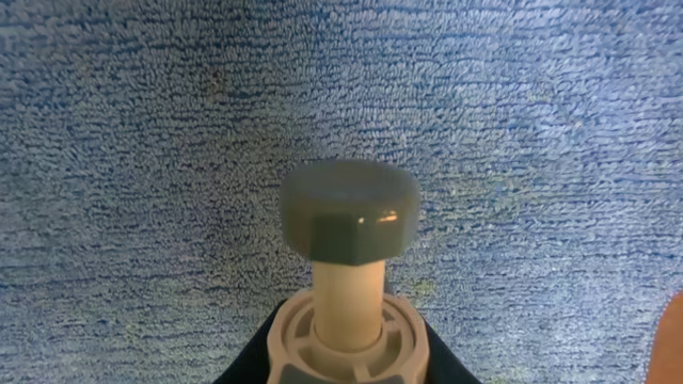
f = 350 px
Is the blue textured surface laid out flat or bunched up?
It looks laid out flat.

How far back from the lens is the point at (x=69, y=168)?
About 12.6 cm

how far away is the cloth at pixel (x=535, y=139) from the camera in this shot
About 12.5 cm

Can you tell if the point at (x=504, y=126) is closer to the camera than the point at (x=43, y=301)? (Y/N)
Y

Compared with the point at (x=569, y=128), is the point at (x=481, y=285) closer to the camera? (Y/N)
N

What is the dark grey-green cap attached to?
It is on the end of a beige stem.

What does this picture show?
A close view from above of a blue, textured fabric-like surface, with a dark grey-green cap on a beige stem and ring in front of it and an orange-brown shape at the right edge.

